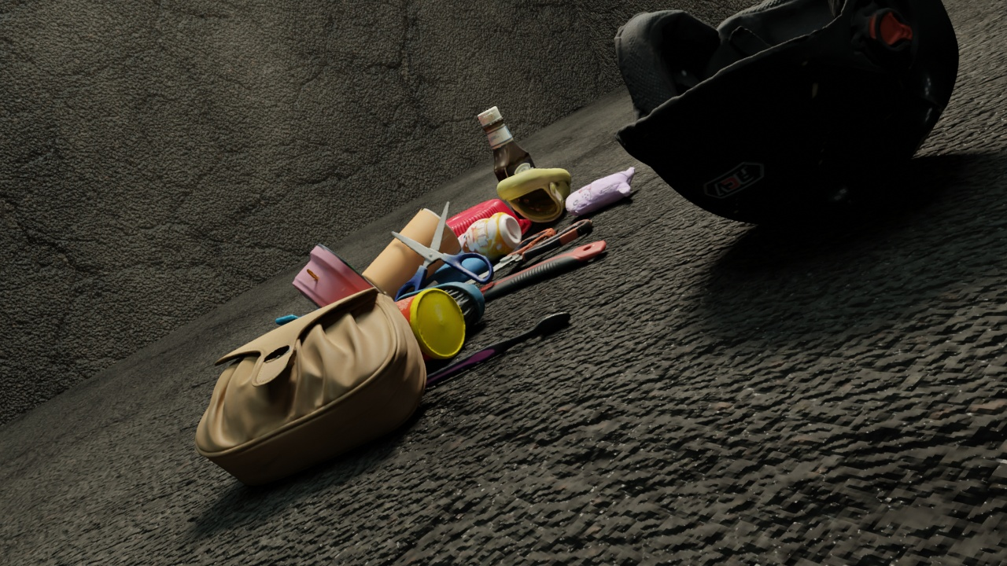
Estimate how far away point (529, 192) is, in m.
1.09
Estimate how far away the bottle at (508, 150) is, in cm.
122.8
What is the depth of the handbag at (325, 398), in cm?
63.7
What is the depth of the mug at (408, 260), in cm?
95.9
